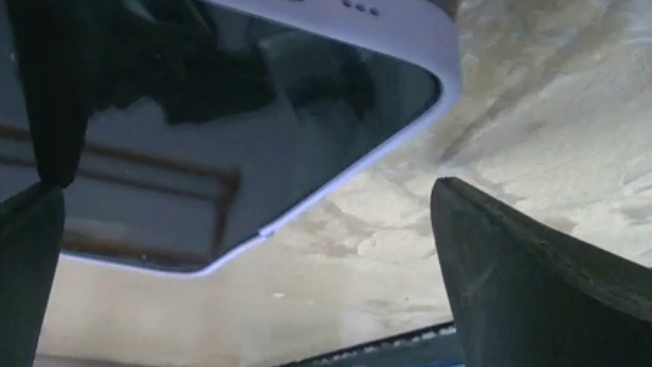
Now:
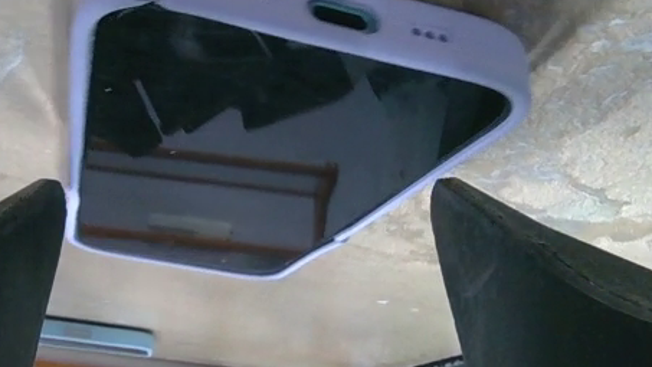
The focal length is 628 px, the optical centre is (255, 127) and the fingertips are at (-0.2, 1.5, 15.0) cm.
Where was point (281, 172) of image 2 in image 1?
[183, 172]
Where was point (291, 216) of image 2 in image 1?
[190, 219]
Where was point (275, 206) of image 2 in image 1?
[175, 208]
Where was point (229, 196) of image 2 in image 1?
[129, 195]
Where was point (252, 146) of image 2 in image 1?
[157, 142]
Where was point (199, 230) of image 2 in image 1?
[94, 230]
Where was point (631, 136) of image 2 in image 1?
[534, 130]
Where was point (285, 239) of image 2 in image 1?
[183, 241]
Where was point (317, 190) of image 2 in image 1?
[218, 194]
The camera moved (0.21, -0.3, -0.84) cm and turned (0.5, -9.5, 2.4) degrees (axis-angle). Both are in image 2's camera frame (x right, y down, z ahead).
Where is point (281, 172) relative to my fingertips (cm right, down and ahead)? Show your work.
Match in image 1: (183, 172)
Lens distortion: small
With the camera's turn undone = (183, 172) rotated by (-0.5, 9.5, -2.4) degrees = (289, 178)
Disparity in x = 289 - 281 = 8 px, too small to triangulate
Estimated depth: about 14.6 cm
Right of the camera = (x - centre x) * depth / focal length = (281 - 255) * 14.6 / 628 = 0.6 cm
Down from the camera = (y - centre y) * depth / focal length = (172 - 127) * 14.6 / 628 = 1.0 cm
Offset = (right, down, depth) - fingertips = (0.6, 1.0, 14.6) - (-0.2, 1.5, 15.0) = (0.8, -0.5, -0.4) cm
Would closing now pinch that exact spot? yes
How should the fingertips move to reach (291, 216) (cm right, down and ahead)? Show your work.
Match in image 1: (190, 219)
Lens distortion: too large to triangulate
Estimated depth: about 17.1 cm
Right of the camera = (x - centre x) * depth / focal length = (291 - 255) * 17.1 / 628 = 1.0 cm
Down from the camera = (y - centre y) * depth / focal length = (216 - 127) * 17.1 / 628 = 2.4 cm
Offset = (right, down, depth) - fingertips = (1.0, 2.4, 17.1) - (-0.2, 1.5, 15.0) = (1.2, 0.9, 2.1) cm
Would closing now pinch that exact spot? no
